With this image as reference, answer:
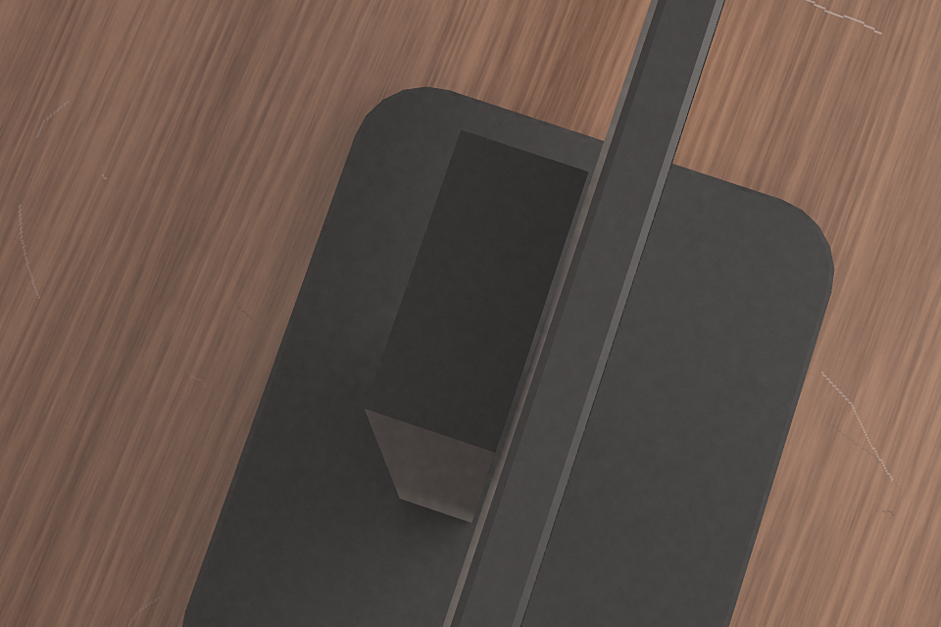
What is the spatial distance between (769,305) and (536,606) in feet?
0.42

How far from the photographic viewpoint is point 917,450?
0.61 m

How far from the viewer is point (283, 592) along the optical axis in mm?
588

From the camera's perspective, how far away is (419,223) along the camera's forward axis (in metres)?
0.61

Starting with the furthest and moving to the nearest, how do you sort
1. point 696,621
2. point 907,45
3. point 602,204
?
point 907,45, point 696,621, point 602,204

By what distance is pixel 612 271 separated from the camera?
8.79 inches

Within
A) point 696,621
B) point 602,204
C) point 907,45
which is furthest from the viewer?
point 907,45

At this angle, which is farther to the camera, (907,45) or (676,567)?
(907,45)

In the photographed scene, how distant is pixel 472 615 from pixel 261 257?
410 mm

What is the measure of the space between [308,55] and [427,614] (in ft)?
0.65

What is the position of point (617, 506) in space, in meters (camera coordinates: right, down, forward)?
(0.048, 0.063, 0.594)

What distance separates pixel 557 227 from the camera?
0.33 metres

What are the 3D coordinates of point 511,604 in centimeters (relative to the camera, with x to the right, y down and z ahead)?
(0.5, 3.5, 21.7)

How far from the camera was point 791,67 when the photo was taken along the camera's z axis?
629mm

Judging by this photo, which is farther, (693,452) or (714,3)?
(693,452)

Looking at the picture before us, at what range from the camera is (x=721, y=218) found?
2.001 ft

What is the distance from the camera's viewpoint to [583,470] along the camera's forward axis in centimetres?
59.5

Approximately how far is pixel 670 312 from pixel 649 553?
3.17 inches

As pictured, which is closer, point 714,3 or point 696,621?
point 714,3

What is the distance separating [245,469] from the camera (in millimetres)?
594

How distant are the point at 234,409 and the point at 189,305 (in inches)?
1.54

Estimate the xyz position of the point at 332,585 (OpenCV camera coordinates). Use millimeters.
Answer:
(-45, 89, 588)

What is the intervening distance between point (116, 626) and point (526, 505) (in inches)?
15.91
